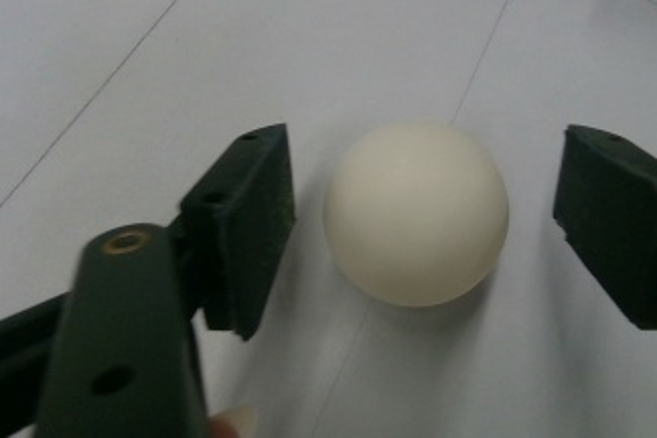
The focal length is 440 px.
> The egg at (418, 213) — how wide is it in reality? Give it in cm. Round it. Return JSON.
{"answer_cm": 4}
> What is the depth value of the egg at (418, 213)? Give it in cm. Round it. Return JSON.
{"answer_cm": 8}
